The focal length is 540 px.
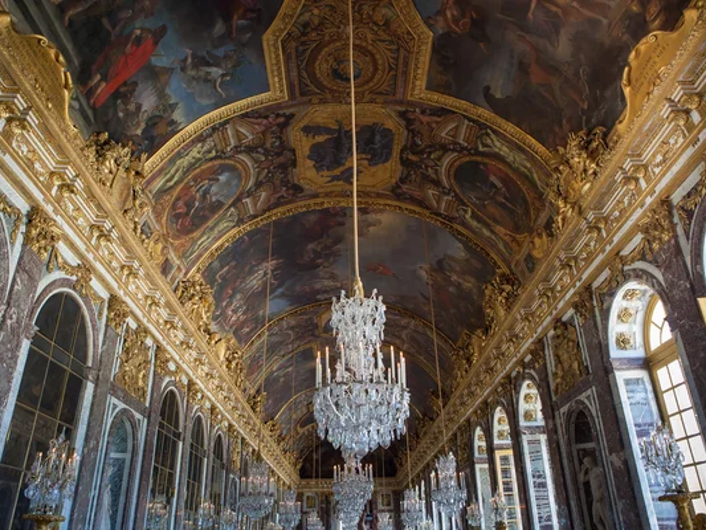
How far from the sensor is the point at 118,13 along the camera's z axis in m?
7.96

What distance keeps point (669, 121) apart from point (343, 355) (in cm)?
512

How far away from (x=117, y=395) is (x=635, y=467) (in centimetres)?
827

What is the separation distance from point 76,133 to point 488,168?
323 inches

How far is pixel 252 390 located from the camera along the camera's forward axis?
74.1 feet

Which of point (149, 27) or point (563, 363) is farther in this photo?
point (563, 363)

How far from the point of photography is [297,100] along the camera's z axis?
11269mm

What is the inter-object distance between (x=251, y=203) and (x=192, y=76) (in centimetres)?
453

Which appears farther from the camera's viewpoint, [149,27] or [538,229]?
[538,229]

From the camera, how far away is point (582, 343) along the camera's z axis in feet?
32.2

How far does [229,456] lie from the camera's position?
18.3 m

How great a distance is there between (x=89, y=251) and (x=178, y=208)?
334 centimetres

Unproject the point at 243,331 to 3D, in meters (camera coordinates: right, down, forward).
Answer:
(-3.88, 2.36, 19.19)

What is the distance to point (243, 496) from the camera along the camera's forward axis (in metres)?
13.2

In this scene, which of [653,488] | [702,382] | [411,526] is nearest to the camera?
[702,382]

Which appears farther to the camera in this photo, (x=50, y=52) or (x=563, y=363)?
(x=563, y=363)

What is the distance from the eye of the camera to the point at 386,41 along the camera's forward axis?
10041 mm

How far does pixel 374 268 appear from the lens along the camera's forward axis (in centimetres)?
1861

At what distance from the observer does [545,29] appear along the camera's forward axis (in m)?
8.64

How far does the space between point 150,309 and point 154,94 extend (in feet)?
14.1

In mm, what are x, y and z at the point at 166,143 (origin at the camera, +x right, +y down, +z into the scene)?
(-3555, -2307, 10354)

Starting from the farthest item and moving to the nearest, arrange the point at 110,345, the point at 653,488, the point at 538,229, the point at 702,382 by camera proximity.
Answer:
the point at 538,229, the point at 110,345, the point at 653,488, the point at 702,382

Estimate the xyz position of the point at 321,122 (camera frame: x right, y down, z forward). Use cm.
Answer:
(-71, -316, 1209)
